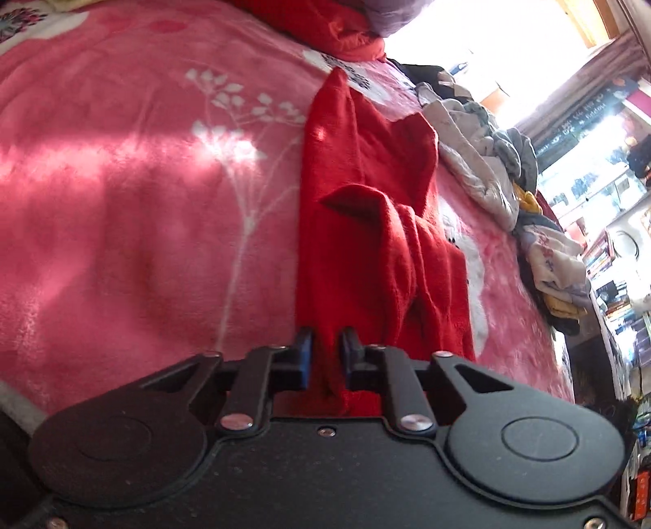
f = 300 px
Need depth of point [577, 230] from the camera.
1.405 m.
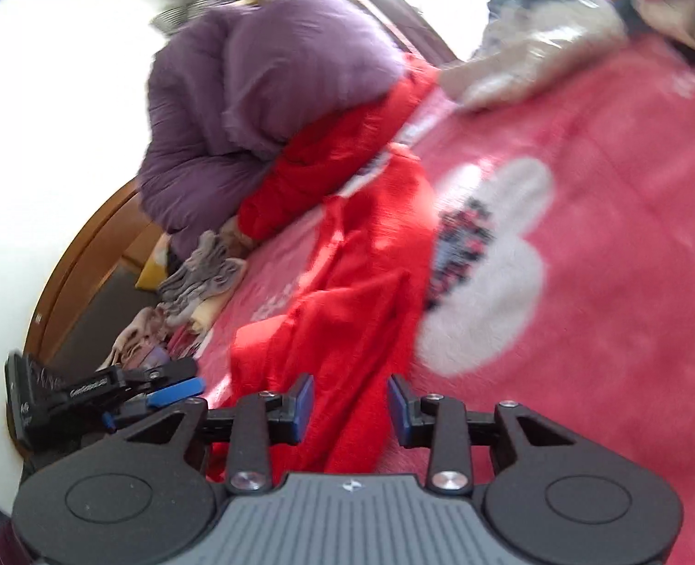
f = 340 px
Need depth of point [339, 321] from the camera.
0.234 m.
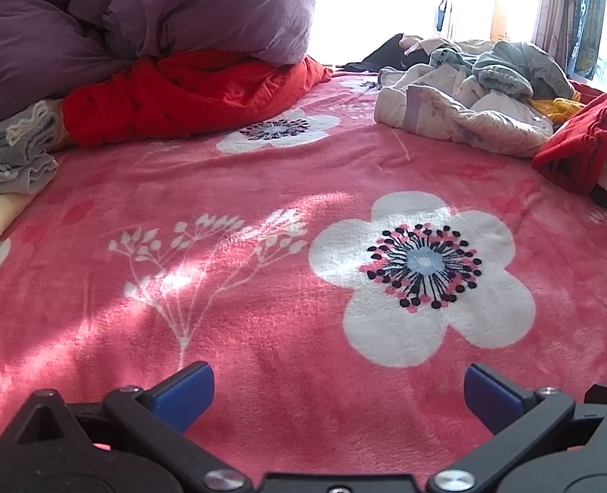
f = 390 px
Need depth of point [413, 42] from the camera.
1.048 m.
